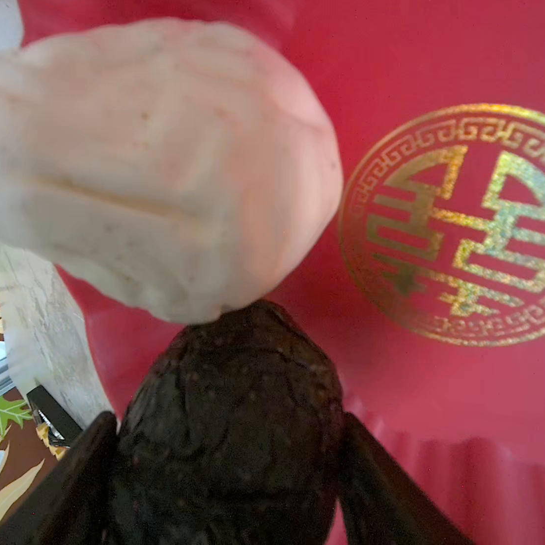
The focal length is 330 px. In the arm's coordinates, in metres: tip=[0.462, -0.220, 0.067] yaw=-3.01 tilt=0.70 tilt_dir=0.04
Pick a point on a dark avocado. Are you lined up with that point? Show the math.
Dark avocado: pixel (230, 363)
Spot straight below the gripper: (222, 437)
Offset right in the picture ~ 0.005 m
Offset up in the picture ~ 0.029 m
Picture right, in the arm's axes = (cos(yaw), sin(yaw)) = (cos(-3.01), sin(-3.01)) = (-0.991, -0.131)
Picture up, in the arm's axes = (-sin(yaw), cos(yaw)) = (0.131, -0.991)
Move = offset right * picture right + offset up * picture up = 0.005 * (-0.991, -0.131) + 0.029 * (0.131, -0.991) = (-0.001, -0.029) m
Goal = tip + move = (0.462, -0.220) + (-0.001, -0.029) = (0.461, -0.249) m
Length of the move = sqrt((-0.001)**2 + (-0.029)**2) = 0.029 m
Lined up (within 0.02 m)? 0.029 >= 0.02, so no
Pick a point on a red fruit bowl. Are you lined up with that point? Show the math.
Red fruit bowl: pixel (523, 56)
Spot straight below the gripper: (222, 437)
Offset right in the picture ~ 0.041 m
Offset up in the picture ~ 0.090 m
Picture right, in the arm's axes = (cos(yaw), sin(yaw)) = (cos(-3.01), sin(-3.01)) = (-0.991, -0.131)
Picture up, in the arm's axes = (-sin(yaw), cos(yaw)) = (0.131, -0.991)
Move = offset right * picture right + offset up * picture up = 0.041 * (-0.991, -0.131) + 0.090 * (0.131, -0.991) = (-0.029, -0.095) m
Goal = tip + move = (0.462, -0.220) + (-0.029, -0.095) = (0.433, -0.315) m
Length of the move = sqrt((-0.029)**2 + (-0.095)**2) = 0.099 m
Lined up (within 0.02 m)? 0.099 >= 0.02, so no
